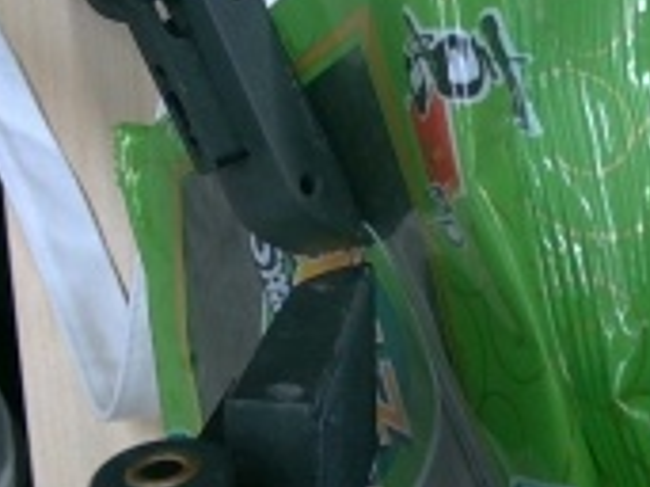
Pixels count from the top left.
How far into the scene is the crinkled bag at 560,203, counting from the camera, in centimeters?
9.6 centimeters

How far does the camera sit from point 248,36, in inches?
4.4 inches

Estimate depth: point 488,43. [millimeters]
96 millimeters

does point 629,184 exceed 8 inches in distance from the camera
No

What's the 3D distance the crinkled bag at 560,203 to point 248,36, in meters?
0.047 meters

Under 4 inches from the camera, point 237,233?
No

